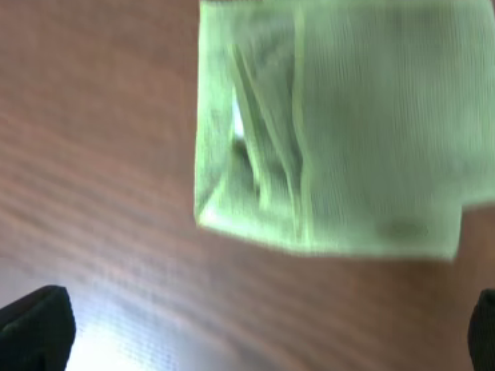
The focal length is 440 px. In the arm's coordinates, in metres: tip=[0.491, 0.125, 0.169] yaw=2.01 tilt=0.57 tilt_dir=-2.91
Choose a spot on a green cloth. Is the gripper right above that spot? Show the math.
Green cloth: at (358, 70)
Spot straight below the gripper: (226, 239)
Offset right in the picture ≈ 0.067 m
Offset up in the picture ≈ 0.096 m
Picture right, in the arm's axes = (cos(yaw), sin(yaw)) = (cos(2.01), sin(2.01)) = (-0.425, 0.905)
Picture up, in the arm's axes = (-sin(yaw), cos(yaw)) = (-0.905, -0.425)
Move = offset right * picture right + offset up * picture up = 0.067 * (-0.425, 0.905) + 0.096 * (-0.905, -0.425) = (-0.115, 0.020) m
Goal = tip + move = (0.491, 0.125) + (-0.115, 0.020) = (0.376, 0.145) m
Length of the move = sqrt((-0.115)^2 + 0.020^2) = 0.117 m
Lined up (within 0.02 m)? 0.117 >= 0.02, so no
